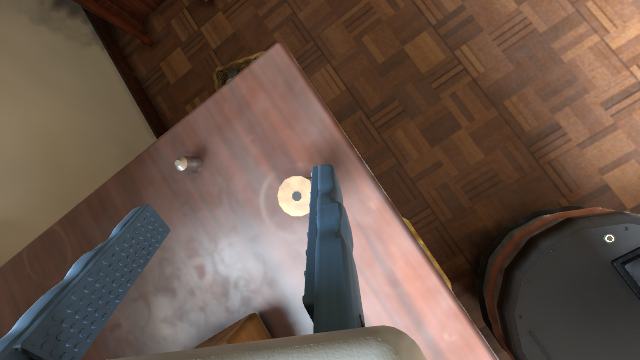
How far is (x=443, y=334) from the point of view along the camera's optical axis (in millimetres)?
214

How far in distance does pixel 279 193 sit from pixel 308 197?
0.02 metres

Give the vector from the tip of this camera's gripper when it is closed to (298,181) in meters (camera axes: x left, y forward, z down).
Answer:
(0.015, 0.060, -0.001)

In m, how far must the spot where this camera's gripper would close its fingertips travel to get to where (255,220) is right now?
0.13

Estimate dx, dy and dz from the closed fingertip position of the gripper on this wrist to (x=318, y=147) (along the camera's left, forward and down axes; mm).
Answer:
(-1, 100, -32)

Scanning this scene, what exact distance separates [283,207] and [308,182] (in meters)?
0.03

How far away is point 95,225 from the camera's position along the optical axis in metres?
0.29

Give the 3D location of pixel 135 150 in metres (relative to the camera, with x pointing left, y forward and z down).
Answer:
(0.636, 0.867, -0.102)

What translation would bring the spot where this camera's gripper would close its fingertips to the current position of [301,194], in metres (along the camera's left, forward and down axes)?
(0.012, 0.059, 0.009)

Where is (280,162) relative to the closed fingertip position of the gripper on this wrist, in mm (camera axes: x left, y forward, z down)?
(36, 107, -19)

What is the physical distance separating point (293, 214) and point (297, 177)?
0.03 meters

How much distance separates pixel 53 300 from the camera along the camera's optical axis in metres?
0.10

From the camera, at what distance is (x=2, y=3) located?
0.75 m

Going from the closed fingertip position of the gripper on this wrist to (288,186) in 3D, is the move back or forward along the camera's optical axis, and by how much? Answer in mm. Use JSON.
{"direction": "forward", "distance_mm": 61}

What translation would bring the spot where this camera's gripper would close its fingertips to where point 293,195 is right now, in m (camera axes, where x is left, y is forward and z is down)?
(0.019, 0.060, 0.010)

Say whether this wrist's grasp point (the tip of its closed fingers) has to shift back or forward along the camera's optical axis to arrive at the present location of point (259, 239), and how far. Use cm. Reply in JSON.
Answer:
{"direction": "forward", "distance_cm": 11.1}

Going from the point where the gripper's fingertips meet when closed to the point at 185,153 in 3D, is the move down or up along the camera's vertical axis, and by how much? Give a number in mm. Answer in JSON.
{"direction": "up", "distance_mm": 30}

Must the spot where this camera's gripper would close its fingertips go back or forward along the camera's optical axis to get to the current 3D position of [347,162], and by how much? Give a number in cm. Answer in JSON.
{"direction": "forward", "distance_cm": 9.4}

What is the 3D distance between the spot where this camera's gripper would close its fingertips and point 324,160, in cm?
10.1

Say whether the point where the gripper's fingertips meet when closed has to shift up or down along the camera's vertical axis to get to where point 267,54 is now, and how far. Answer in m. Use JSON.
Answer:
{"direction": "up", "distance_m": 0.125}
